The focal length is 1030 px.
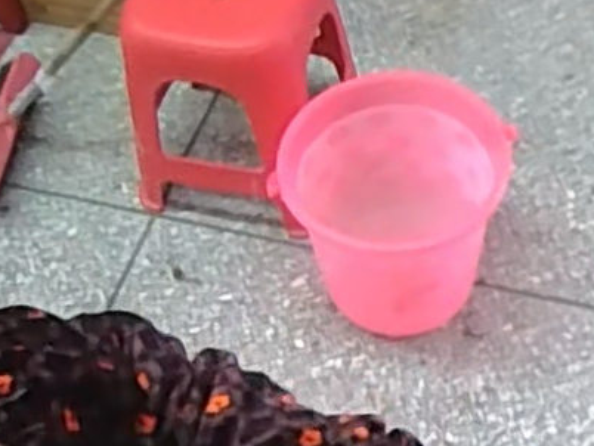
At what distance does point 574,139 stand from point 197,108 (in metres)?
0.688

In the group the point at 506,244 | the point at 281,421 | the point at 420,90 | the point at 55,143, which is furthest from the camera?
the point at 55,143

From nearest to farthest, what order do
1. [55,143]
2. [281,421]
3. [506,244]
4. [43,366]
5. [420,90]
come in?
[43,366] → [281,421] → [420,90] → [506,244] → [55,143]

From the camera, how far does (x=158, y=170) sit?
1757mm

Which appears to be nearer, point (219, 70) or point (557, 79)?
point (219, 70)

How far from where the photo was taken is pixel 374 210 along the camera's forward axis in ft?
5.286

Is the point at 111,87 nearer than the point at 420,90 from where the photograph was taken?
No

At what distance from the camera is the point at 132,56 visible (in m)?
1.551

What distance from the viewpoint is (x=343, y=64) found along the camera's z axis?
185.3 cm

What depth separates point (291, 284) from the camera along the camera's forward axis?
1695 mm

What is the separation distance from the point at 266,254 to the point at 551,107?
0.591 meters

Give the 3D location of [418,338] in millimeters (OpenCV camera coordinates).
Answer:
(191, 181, 1616)

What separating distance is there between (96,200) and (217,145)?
0.779ft

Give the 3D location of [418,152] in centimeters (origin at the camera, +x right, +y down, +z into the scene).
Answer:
(18.6, -10.7, 156.4)

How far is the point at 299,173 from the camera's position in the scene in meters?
1.519

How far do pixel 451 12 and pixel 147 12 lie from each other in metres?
0.719

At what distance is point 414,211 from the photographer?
1598 millimetres

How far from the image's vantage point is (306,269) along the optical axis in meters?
1.702

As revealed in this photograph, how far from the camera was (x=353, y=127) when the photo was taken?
155.6 centimetres

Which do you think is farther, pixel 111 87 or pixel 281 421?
pixel 111 87

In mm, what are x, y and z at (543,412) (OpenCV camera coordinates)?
(366, 282, 1533)

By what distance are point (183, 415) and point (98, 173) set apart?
1.494 m

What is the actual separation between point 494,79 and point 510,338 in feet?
1.946
